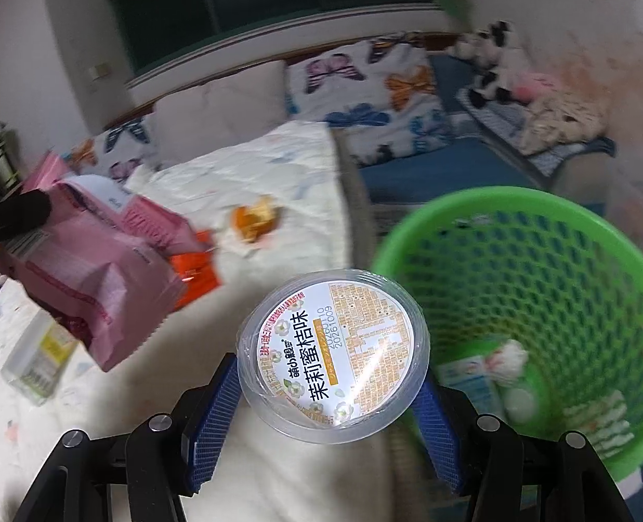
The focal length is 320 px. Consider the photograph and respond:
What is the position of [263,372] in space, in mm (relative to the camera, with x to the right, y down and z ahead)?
(-20, 39, 107)

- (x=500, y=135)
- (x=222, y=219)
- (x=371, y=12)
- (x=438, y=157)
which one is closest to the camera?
(x=222, y=219)

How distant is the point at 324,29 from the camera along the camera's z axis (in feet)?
5.00

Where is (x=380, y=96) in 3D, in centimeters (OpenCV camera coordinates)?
(20.7, -58.6, 102.3)

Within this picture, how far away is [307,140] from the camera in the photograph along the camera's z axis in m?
0.50

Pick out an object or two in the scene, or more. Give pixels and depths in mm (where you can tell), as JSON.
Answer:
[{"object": "printed lid", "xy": [334, 348], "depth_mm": 109}, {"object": "green mesh basket", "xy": [581, 213]}]

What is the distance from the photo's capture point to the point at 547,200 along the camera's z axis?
0.828 feet

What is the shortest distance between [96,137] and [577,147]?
1.75 meters

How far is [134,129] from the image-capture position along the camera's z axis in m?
1.11

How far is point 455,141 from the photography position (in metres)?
1.13

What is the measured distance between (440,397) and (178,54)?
2325 millimetres

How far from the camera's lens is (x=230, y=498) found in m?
0.13

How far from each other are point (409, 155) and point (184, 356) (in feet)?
3.54

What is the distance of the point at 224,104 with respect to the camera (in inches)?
41.96

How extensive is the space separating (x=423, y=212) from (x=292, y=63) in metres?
1.09

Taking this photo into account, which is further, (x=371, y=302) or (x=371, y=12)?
(x=371, y=12)

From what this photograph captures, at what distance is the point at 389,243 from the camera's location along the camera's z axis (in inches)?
9.58

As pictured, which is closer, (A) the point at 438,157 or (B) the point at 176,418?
(B) the point at 176,418
